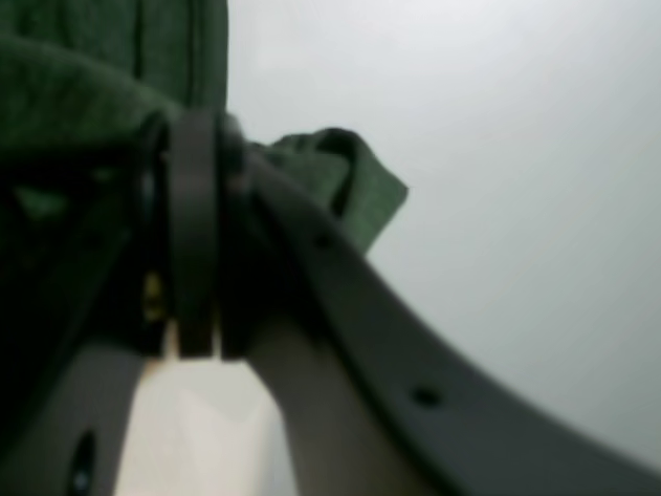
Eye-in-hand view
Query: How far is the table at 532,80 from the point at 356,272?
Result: 16.2 centimetres
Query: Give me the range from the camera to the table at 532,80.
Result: 21.4 centimetres
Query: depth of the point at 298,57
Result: 18.2 centimetres
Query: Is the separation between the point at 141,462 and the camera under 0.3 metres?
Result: yes
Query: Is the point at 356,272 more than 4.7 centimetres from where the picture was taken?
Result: yes
